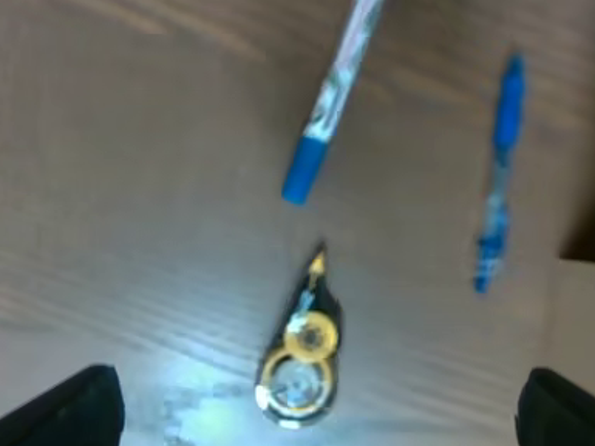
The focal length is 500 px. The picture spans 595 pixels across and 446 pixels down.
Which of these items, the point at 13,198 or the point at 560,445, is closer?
the point at 560,445

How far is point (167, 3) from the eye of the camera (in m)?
0.291

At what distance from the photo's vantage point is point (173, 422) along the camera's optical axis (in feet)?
0.971

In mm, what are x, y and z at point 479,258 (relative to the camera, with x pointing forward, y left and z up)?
(296, -109, -21)

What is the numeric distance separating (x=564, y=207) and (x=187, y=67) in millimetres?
240

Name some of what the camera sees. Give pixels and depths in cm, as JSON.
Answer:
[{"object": "blue cap", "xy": [306, 168], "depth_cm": 28.4}]

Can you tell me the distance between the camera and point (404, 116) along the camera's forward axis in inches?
11.60

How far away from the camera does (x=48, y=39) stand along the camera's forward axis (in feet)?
0.952

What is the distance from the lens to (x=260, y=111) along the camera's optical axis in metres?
0.293

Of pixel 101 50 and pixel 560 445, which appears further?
pixel 101 50

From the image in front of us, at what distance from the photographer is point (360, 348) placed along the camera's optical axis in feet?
0.974

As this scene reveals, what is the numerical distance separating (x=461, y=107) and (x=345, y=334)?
0.497 feet

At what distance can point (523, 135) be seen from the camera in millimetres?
296

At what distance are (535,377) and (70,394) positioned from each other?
3.12 inches

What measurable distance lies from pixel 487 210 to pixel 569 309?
7.4cm

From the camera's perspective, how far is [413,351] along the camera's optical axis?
298 mm

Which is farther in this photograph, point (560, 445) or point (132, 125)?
point (132, 125)

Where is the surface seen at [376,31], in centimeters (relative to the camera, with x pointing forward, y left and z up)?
(29.3, -4.7, 11.3)
